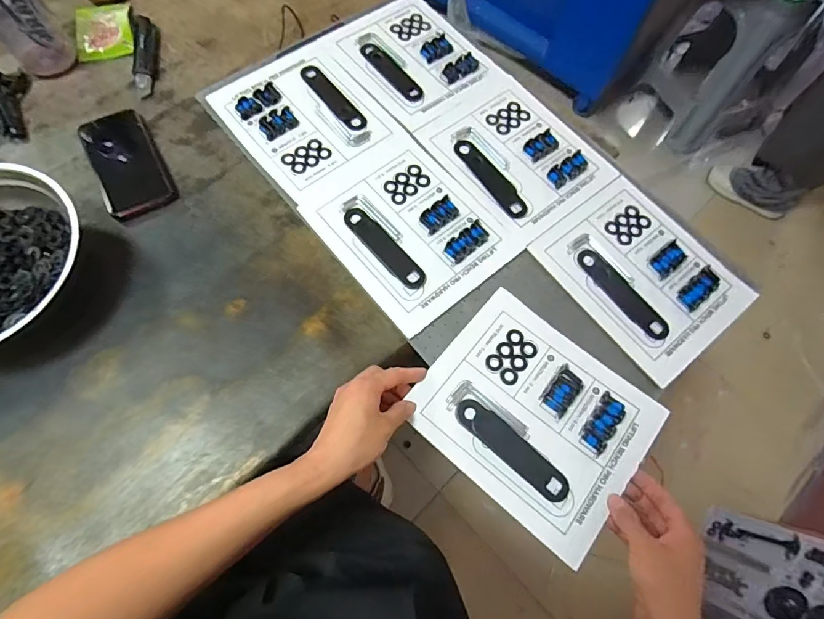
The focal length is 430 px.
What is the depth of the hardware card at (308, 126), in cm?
59.8
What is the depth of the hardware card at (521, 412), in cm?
46.2
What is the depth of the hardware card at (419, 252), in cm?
54.1
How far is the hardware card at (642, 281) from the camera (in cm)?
54.0
